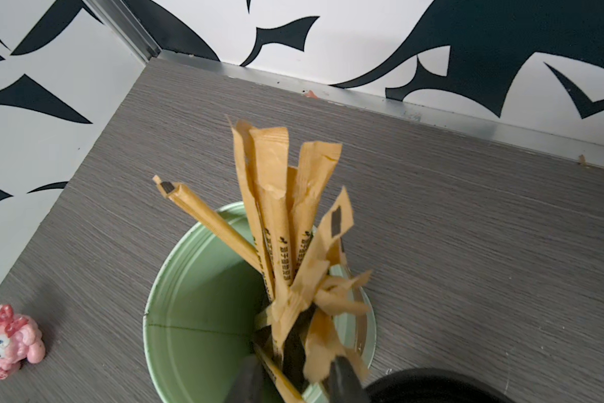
> How big is the sideways gap from the hand to the brown paper-wrapped sticks at column 280, row 205, and which way?
9 millimetres to the left.
> Could you estimate how far the mint-green cylindrical holder at column 199, row 334 is from the fingertips of the gripper?
Options: 300 millimetres | 133 millimetres | 199 millimetres | 88 millimetres
133 millimetres
> To point directly at the brown paper-wrapped sticks at column 280, row 205, which way does the arm need to shift in the wrist camera view, upward or downward?
Options: down | up
up
> How far to go forward till I'm level with the brown paper-wrapped sticks at column 280, row 205?
Options: 242 millimetres | 114 millimetres | 54 millimetres
54 millimetres
